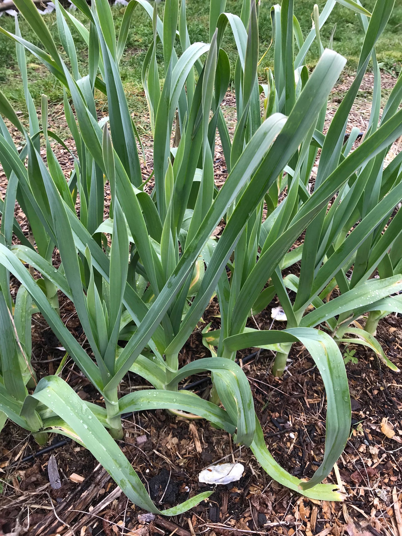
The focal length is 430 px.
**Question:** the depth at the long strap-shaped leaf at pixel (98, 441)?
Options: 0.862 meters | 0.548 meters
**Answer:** 0.548 meters

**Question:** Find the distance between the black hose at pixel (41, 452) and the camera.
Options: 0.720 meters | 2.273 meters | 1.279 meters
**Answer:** 0.720 meters

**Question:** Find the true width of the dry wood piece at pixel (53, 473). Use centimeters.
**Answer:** 1.7 centimeters.

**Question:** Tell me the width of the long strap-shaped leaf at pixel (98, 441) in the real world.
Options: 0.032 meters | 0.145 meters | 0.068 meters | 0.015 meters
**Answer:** 0.032 meters

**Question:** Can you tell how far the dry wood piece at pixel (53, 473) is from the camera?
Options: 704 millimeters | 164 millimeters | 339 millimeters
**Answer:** 704 millimeters

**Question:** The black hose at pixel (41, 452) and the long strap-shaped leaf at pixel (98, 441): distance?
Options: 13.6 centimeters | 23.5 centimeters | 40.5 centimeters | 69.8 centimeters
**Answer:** 23.5 centimeters

